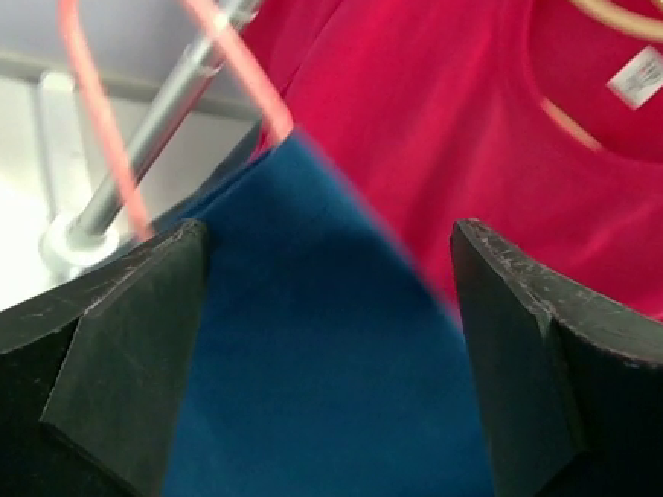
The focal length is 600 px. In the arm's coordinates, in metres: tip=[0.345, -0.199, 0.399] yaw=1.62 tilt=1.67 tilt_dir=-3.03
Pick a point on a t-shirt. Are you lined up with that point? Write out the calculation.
T-shirt: pixel (416, 35)
Where the gripper would land if lowered straight down: (328, 230)
Gap right in the image: about 0.106 m
Gap up in the image: about 0.271 m
Image right, in the arm's axes = (cos(yaw), sin(yaw)) = (cos(1.62), sin(1.62)) = (-0.049, 0.999)
Image up, in the arm's axes = (-sin(yaw), cos(yaw)) = (-0.999, -0.049)
Move = gap right * image right + gap up * image up = 0.106 * (-0.049, 0.999) + 0.271 * (-0.999, -0.049) = (-0.276, 0.093) m
New position = tip + move = (0.345, -0.199) + (-0.276, 0.093) = (0.069, -0.106) m
Distance to move = sqrt((-0.276)^2 + 0.093^2) = 0.291 m
Lined up (within 0.02 m)? 0.291 >= 0.02, so no
